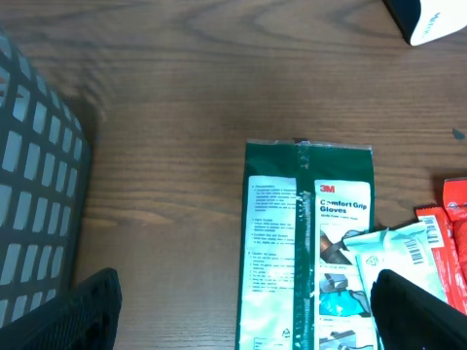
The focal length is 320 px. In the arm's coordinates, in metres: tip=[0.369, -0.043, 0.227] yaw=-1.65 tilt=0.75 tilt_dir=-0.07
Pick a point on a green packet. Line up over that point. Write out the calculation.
Green packet: pixel (309, 190)
Going straight down, the gripper lands at: (242, 274)
Offset right in the picture ≈ 0.069 m
Offset up in the picture ≈ 0.086 m
Picture right, in the arm's axes = (cos(yaw), sin(yaw)) = (cos(-1.65), sin(-1.65)) = (-0.079, -0.997)
Picture up, in the arm's axes = (-sin(yaw), cos(yaw)) = (0.997, -0.079)
Move = offset right × picture right + offset up × picture up = 0.069 × (-0.079, -0.997) + 0.086 × (0.997, -0.079) = (0.080, -0.076) m
Goal = tip + move = (0.369, -0.043) + (0.080, -0.076) = (0.449, -0.119) m
Length of the move = √(0.080² + (-0.076)²) = 0.110 m
Already lined up (within 0.02 m)? 0.110 ≥ 0.02, so no
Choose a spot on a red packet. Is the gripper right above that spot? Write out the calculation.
Red packet: pixel (432, 215)
Going straight down, the gripper lands at: (242, 274)
Offset right in the picture ≈ 0.194 m
Offset up in the picture ≈ 0.060 m
Picture right, in the arm's axes = (cos(yaw), sin(yaw)) = (cos(-1.65), sin(-1.65)) = (-0.079, -0.997)
Picture up, in the arm's axes = (-sin(yaw), cos(yaw)) = (0.997, -0.079)
Move = offset right × picture right + offset up × picture up = 0.194 × (-0.079, -0.997) + 0.060 × (0.997, -0.079) = (0.044, -0.198) m
Goal = tip + move = (0.369, -0.043) + (0.044, -0.198) = (0.413, -0.241) m
Length of the move = √(0.044² + (-0.198)²) = 0.203 m
Lined up (within 0.02 m)? 0.203 ≥ 0.02, so no
